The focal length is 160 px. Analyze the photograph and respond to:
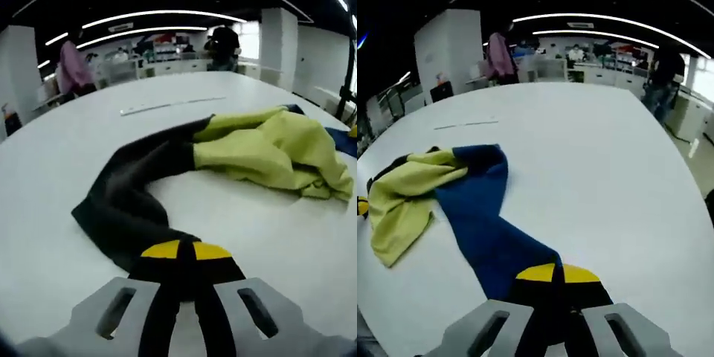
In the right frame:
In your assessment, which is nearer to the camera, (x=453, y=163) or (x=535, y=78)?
(x=453, y=163)

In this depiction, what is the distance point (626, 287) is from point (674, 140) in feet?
8.712

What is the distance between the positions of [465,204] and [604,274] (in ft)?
0.592

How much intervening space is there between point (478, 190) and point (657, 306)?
0.843ft

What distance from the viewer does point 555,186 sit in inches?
8.08

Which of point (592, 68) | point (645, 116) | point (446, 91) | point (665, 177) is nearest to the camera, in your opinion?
point (665, 177)

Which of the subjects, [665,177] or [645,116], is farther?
[645,116]

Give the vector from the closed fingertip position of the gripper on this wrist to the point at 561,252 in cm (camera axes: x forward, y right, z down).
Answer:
(2.2, -0.2, 0.8)

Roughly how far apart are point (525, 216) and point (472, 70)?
9.465 ft

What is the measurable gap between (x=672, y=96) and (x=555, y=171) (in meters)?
2.150

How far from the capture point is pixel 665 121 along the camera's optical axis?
4.856 feet

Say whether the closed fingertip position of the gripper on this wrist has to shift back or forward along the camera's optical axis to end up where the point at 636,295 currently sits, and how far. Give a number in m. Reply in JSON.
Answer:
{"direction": "back", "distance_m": 0.026}

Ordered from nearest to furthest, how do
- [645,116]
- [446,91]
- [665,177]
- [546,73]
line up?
1. [665,177]
2. [645,116]
3. [546,73]
4. [446,91]

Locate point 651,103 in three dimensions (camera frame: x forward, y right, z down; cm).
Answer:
(140.3, 139.5, -98.0)

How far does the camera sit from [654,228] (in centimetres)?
13.8

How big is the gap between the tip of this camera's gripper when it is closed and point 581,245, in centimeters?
3.1

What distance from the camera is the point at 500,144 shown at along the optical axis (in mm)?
301

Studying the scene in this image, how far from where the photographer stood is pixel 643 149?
0.241 m

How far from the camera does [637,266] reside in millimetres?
115

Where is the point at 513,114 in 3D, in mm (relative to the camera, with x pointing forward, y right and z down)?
(403, -63, -173)

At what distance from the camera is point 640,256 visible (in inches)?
4.76

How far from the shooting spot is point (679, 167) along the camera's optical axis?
19.7 centimetres

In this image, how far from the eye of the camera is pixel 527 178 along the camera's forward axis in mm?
222

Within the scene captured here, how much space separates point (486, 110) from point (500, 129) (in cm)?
18.8

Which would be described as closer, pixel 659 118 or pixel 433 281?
pixel 433 281

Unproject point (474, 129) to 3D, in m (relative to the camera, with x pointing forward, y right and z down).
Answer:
(0.379, -0.162, -0.128)

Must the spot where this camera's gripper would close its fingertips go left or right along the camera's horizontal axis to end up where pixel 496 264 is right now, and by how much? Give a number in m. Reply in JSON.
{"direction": "left", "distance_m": 0.065}
